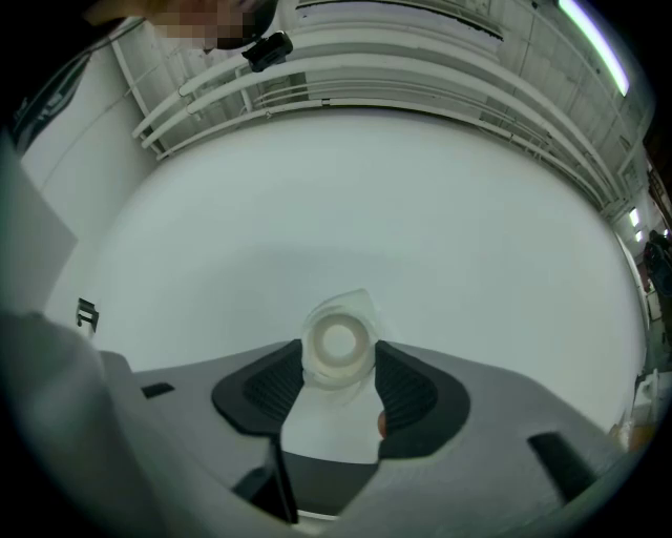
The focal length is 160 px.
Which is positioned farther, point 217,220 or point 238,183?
point 238,183

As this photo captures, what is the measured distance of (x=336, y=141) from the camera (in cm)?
54.7

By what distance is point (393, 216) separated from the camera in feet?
1.01

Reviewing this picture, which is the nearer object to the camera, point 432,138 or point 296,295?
point 296,295

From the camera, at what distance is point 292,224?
31.7 cm

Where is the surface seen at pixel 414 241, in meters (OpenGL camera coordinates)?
(0.142, 0.049, -0.274)

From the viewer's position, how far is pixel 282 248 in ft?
0.94

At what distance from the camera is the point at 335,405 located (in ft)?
0.53

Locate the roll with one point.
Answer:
(337, 344)

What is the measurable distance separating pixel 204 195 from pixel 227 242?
1.134 ft

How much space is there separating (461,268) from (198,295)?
496 mm

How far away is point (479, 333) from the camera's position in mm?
186

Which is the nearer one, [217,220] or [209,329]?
[209,329]

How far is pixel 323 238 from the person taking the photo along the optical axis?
0.958 ft

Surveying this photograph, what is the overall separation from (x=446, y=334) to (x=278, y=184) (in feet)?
1.67

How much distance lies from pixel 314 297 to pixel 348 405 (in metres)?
0.15

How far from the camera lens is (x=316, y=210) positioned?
0.33 metres

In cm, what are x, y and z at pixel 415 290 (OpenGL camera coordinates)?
(12.1, -3.6, -23.0)
